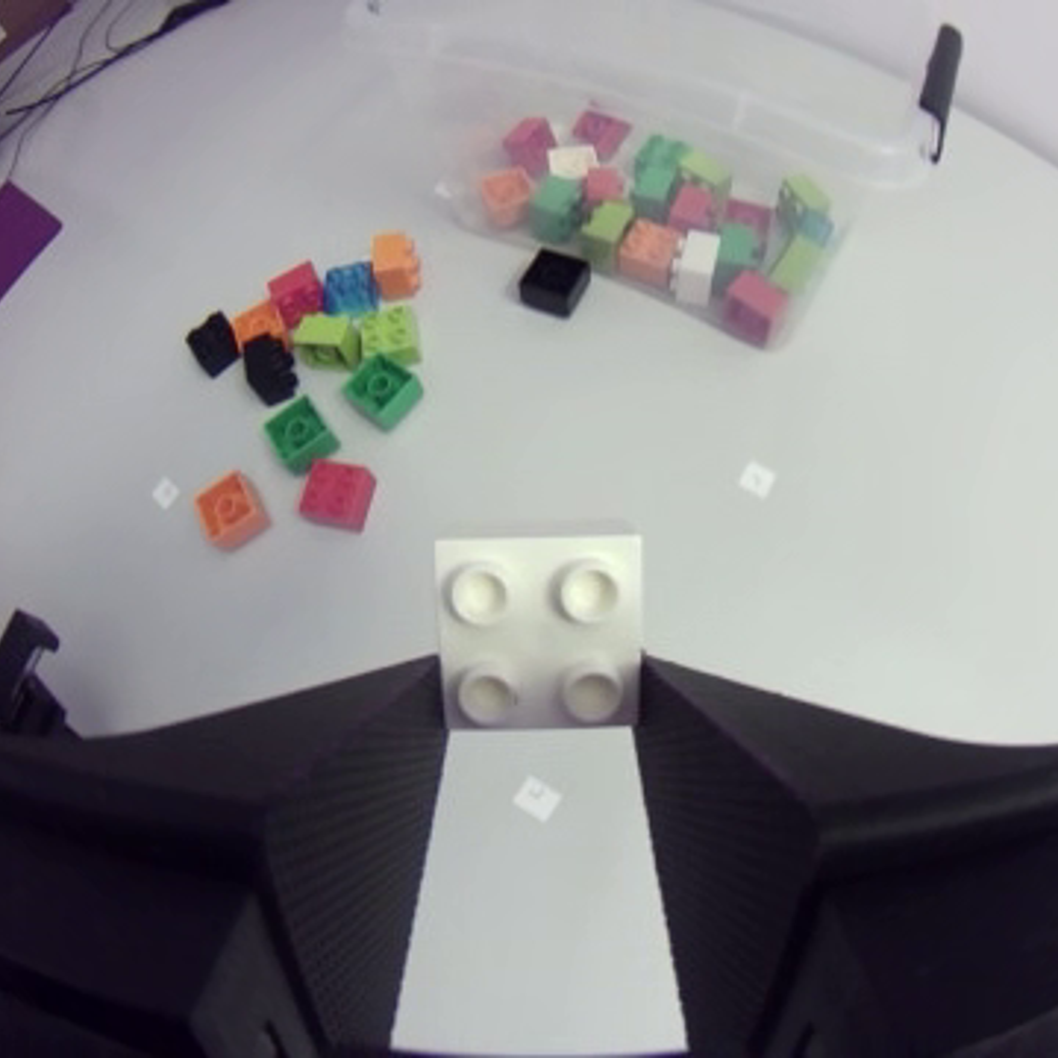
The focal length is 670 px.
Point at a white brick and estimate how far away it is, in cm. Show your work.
Position in the image: (548, 603)
Edges: (438, 635), (640, 629)
Size in the image = sqrt((640 - 438)^2 + (635 - 629)^2) = 202 px
True size ≈ 3.0 cm
Distance = focal length * true size / size in the image = 670 * 3.0 / 202 = 10.0 cm
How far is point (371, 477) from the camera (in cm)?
34.7
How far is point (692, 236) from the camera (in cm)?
31.7
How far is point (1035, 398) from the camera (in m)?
0.344
